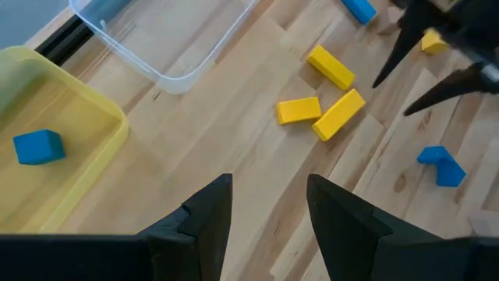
[request] Horizontally in the frame, is the yellow plastic bin at pixel (58, 187) to the right or left of the hand? Answer in JSON.
[reply] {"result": "left"}
[request] which direction should the gripper slide sideways so it gets closer to the blue cube at pixel (38, 146)? Answer in JSON.
[reply] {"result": "left"}
